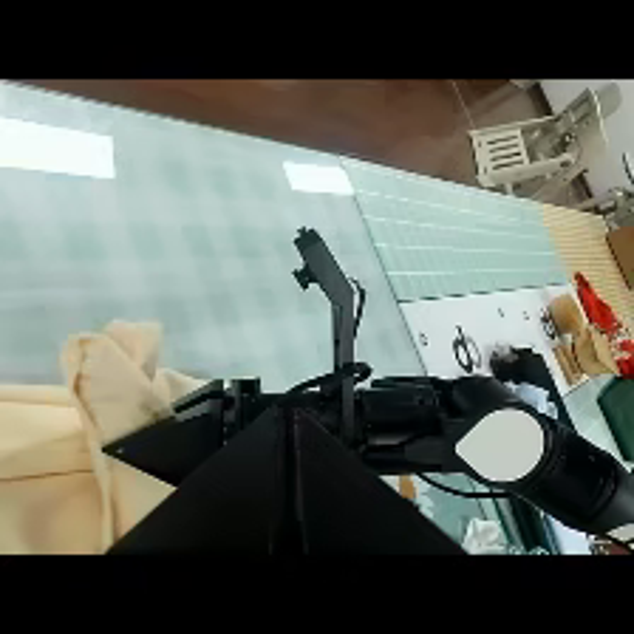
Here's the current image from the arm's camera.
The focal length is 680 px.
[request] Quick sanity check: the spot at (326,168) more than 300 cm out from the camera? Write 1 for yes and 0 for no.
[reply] 0
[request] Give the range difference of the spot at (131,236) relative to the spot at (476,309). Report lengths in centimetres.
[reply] approximately -60.1 cm
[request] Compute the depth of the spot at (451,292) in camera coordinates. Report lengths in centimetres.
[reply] approximately 119.9 cm
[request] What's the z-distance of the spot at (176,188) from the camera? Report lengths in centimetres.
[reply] approximately 73.6 cm
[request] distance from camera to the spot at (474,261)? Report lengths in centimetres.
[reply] approximately 135.0 cm
